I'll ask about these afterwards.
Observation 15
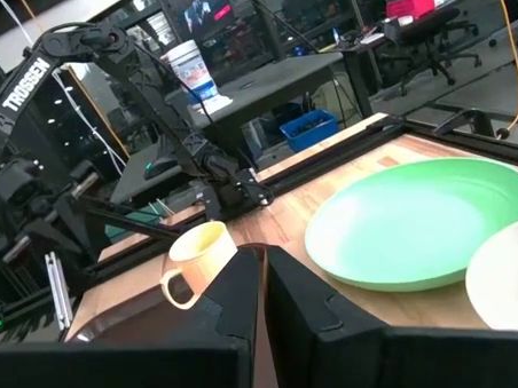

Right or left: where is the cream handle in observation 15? left
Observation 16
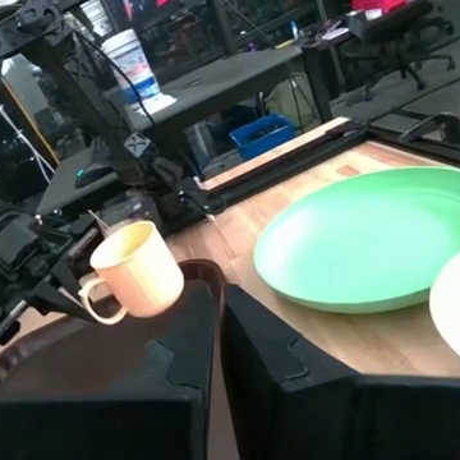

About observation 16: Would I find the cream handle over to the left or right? left
